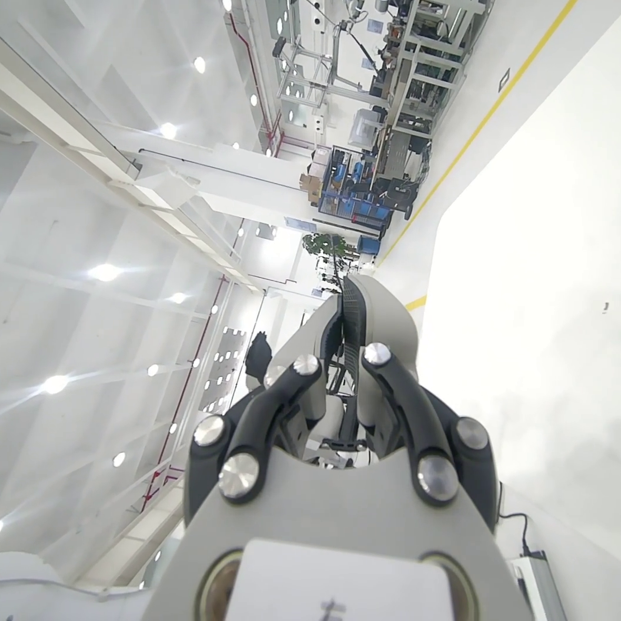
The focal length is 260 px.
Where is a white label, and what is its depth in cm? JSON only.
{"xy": [281, 581], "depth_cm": 4.5}
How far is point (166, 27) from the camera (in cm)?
451.2
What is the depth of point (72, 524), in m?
4.59
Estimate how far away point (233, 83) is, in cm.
616.3
